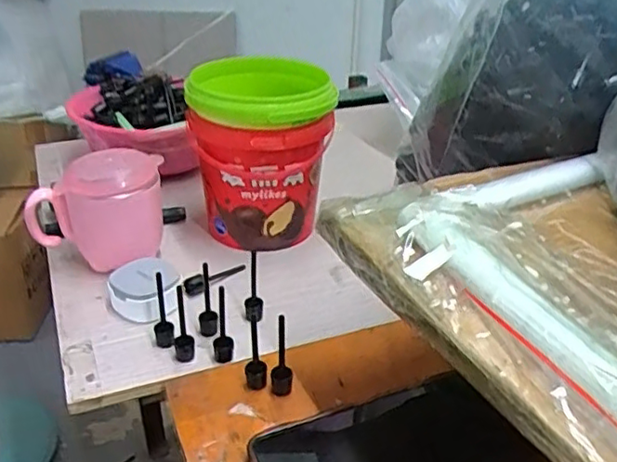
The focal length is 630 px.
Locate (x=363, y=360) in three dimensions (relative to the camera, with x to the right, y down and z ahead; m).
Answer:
(0.041, 0.095, 0.463)

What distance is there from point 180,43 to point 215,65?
691 mm

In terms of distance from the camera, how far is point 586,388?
241 millimetres

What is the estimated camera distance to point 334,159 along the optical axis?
0.869 metres

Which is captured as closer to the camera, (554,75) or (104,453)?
(554,75)

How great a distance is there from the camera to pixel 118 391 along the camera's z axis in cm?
44.0

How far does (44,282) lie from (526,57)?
51.43 inches

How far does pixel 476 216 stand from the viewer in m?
0.355

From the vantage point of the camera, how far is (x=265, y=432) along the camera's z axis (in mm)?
398

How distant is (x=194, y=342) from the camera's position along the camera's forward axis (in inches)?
18.53

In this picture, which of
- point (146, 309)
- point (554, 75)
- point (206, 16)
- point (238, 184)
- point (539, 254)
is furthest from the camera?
point (206, 16)

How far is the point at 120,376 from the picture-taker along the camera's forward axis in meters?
0.458

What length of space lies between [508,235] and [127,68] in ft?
2.129

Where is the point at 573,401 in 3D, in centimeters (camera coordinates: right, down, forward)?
(10.2, 6.5, 24.1)

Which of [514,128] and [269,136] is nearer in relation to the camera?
[514,128]

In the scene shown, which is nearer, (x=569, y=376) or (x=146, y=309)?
(x=569, y=376)

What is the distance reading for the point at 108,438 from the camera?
134.3 centimetres

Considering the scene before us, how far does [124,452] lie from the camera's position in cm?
125.9

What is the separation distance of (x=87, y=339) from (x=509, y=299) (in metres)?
0.332

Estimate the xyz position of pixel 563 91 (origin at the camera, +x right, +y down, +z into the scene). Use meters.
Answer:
(0.182, -0.100, 0.448)

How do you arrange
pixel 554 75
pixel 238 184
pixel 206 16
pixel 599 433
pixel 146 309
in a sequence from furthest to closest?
pixel 206 16 > pixel 238 184 > pixel 146 309 > pixel 554 75 > pixel 599 433

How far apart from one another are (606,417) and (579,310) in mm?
69

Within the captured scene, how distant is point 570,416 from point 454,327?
0.220ft
